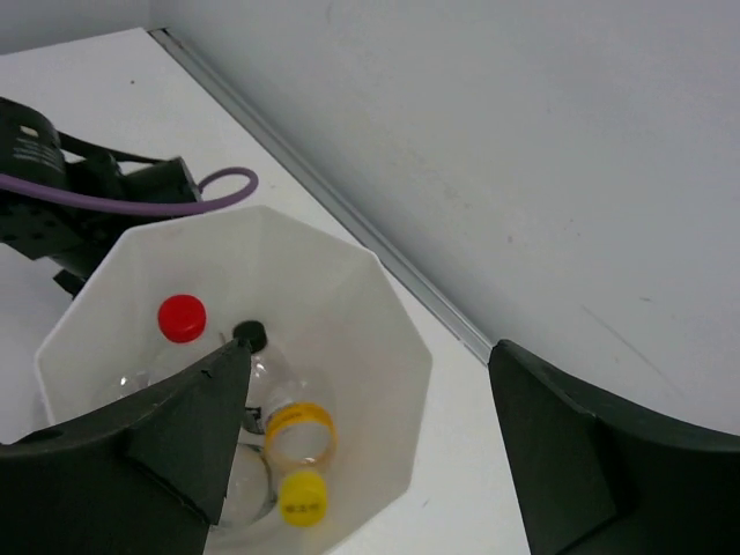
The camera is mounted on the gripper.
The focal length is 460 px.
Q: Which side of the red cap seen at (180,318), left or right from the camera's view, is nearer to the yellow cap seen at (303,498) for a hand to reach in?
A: right
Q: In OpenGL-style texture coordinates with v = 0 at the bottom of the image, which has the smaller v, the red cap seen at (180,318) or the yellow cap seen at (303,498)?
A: the yellow cap
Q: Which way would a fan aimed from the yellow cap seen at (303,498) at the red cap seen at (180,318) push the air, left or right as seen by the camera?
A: left
